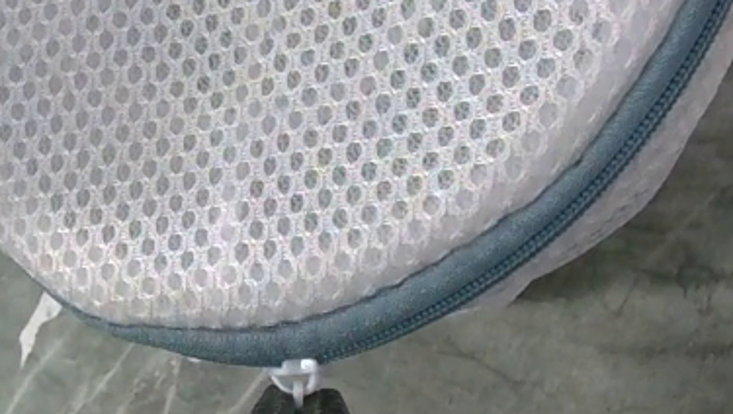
depth of the point at (446, 61): 13 centimetres.
the point at (677, 284)/the point at (374, 247) farther from lens: The point at (677, 284).
depth reading for the point at (563, 47): 12 centimetres.
the point at (12, 86) z-depth: 15 centimetres.
depth of the point at (417, 264): 13 centimetres.
the point at (288, 127) range from camera: 13 centimetres.
